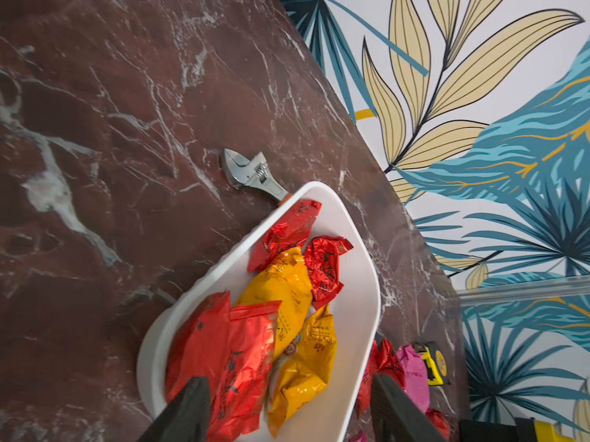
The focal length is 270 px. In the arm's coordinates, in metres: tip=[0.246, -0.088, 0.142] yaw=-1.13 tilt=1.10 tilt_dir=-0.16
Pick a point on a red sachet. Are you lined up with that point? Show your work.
Red sachet: pixel (288, 234)
Where the gripper would land, going straight down: (144, 365)
Gap right in the image: about 0.086 m
Gap up in the image: about 0.098 m
Image right, in the arm's axes = (cos(yaw), sin(yaw)) = (cos(-1.13), sin(-1.13)) = (0.427, -0.904)
Image up, in the arm's axes = (-sin(yaw), cos(yaw)) = (0.904, 0.427)
Move = gap right * image right + gap up * image up = 0.086 * (0.427, -0.904) + 0.098 * (0.904, 0.427) = (0.125, -0.036) m
New position = tip + move = (0.246, -0.088) + (0.125, -0.036) = (0.371, -0.124) m
Distance to move = sqrt(0.125^2 + (-0.036)^2) = 0.130 m
Lined up (within 0.02 m)? 0.130 >= 0.02, so no
